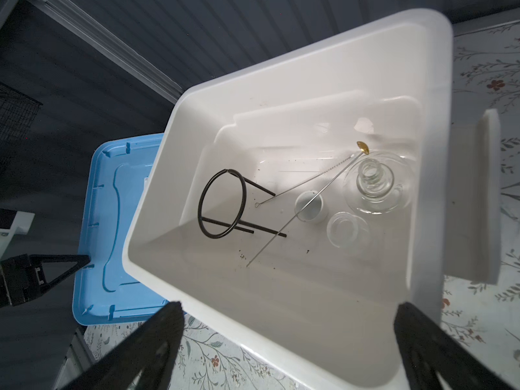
Would a move to the left bring the gripper in line with the thin rod? -> nope
How deep is the tiny white dish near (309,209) relative to the fingertips, in the gripper's pointing direction? (Unit: millimetres) Digits only. -> 201
How far should you strafe to line up with the flask? (Unit: millimetres) Digits only. Use signs: + is left. -> -93
